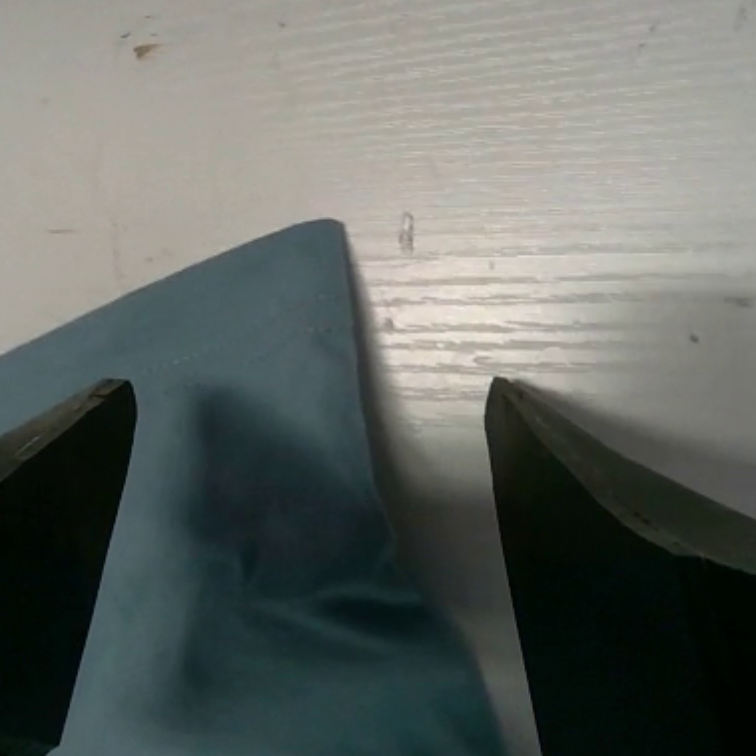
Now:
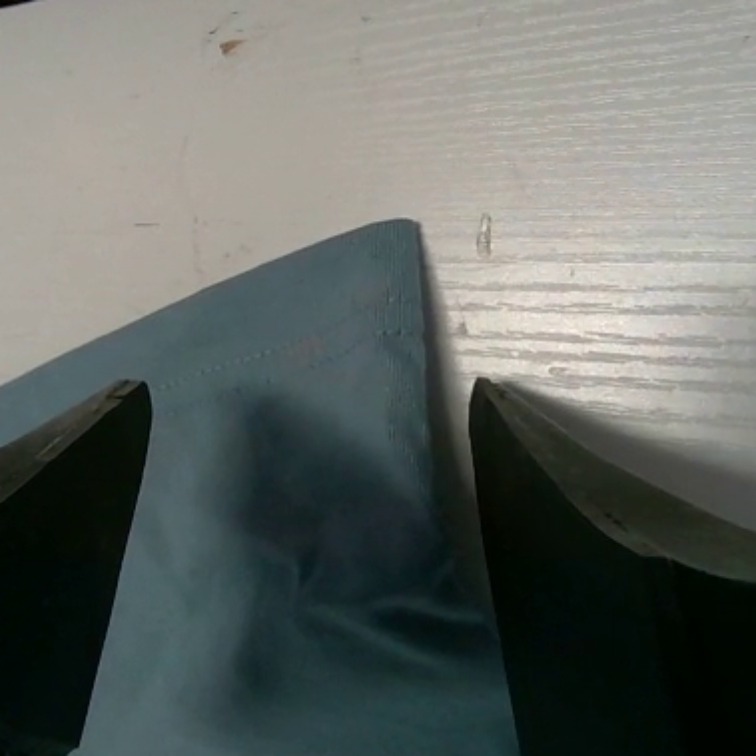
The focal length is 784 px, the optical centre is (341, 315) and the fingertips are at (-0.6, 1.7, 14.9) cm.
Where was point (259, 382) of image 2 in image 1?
[190, 384]
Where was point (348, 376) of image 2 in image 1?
[281, 373]
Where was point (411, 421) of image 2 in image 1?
[347, 414]
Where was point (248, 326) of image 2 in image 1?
[176, 329]
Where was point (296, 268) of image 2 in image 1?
[224, 269]
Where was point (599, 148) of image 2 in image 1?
[512, 148]
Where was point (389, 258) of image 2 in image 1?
[317, 257]
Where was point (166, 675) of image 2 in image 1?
[106, 681]
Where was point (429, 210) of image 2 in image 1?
[353, 210]
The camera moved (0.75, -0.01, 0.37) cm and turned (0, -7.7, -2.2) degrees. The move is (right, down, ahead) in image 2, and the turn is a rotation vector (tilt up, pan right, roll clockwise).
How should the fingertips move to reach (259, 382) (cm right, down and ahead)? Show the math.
In image 1: (190, 384)
Lens distortion: small
Without the rotation = (190, 384) rotated by (0, 7.7, 2.2) degrees = (295, 379)
Parallax in x = 295 - 259 = 36 px
Pixels from centre = 295 - 341 = -46 px
Depth = (focal length × move right - pixels from centre × move ahead) / parallax = (784 × 0.75 - (-46) × 0.37) / 36 = (588 - (-17.02)) / 36 = 605.02 / 36 = 16.8 cm
Right of the camera = (x - centre x) × depth / focal length = (259 - 341) × 16.8 / 784 = -1.8 cm
Down from the camera = (y - centre y) × depth / focal length = (382 - 315) × 16.8 / 784 = 1.4 cm
From the fingertips = (right, down, depth) - fingertips = (-1.8, 1.4, 16.8) - (-0.6, 1.7, 14.9) = (-1.2, -0.3, 1.9) cm
Would the fingertips close on that exact spot? maybe
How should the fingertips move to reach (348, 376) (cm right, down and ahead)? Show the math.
In image 1: (281, 373)
Lens distortion: small
Without the rotation = (281, 373) rotated by (0, 7.7, 2.2) degrees = (384, 373)
Parallax in x = 384 - 348 = 36 px
Pixels from centre = 384 - 341 = 43 px
Depth = (focal length × move right - pixels from centre × move ahead) / parallax = (784 × 0.75 - 43 × 0.37) / 36 = (588 - 15.91) / 36 = 572.09 / 36 = 15.9 cm
Right of the camera = (x - centre x) × depth / focal length = (348 - 341) × 15.9 / 784 = 0.1 cm
Down from the camera = (y - centre y) × depth / focal length = (376 - 315) × 15.9 / 784 = 1.2 cm
From the fingertips = (right, down, depth) - fingertips = (0.1, 1.2, 15.9) - (-0.6, 1.7, 14.9) = (0.7, -0.5, 1.0) cm
Would the fingertips close on that exact spot? maybe
